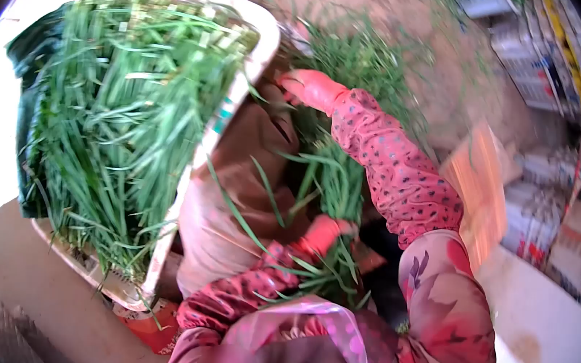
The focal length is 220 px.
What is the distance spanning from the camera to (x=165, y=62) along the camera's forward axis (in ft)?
0.87

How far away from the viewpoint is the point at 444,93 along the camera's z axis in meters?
0.74

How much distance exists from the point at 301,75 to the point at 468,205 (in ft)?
1.99

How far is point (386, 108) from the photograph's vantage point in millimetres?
713

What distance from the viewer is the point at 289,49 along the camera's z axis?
605mm

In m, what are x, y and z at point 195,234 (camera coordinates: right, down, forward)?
(-0.132, 0.073, 0.284)

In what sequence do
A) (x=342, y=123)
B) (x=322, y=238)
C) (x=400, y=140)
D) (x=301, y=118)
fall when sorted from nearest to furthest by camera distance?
(x=400, y=140) → (x=342, y=123) → (x=322, y=238) → (x=301, y=118)

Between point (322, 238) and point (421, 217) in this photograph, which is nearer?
point (421, 217)

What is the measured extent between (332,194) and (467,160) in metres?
0.42

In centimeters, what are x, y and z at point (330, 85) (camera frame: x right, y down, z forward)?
(6.4, -15.7, 33.4)

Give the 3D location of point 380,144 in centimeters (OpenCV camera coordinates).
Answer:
(12.9, -5.5, 29.9)

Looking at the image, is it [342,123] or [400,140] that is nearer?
[400,140]

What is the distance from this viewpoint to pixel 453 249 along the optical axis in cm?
20.2

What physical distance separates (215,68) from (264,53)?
79mm

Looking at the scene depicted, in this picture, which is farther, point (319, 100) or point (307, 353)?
point (319, 100)

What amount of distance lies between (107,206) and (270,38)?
1.347ft

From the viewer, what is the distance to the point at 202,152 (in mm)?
315

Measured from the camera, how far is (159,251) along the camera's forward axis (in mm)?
344

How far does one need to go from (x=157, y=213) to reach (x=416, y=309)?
1.439 feet

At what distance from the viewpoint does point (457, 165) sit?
48.1cm

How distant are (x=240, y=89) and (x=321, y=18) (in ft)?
1.81

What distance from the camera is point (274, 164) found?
0.47m

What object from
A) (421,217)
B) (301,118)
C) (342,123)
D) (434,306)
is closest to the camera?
(434,306)
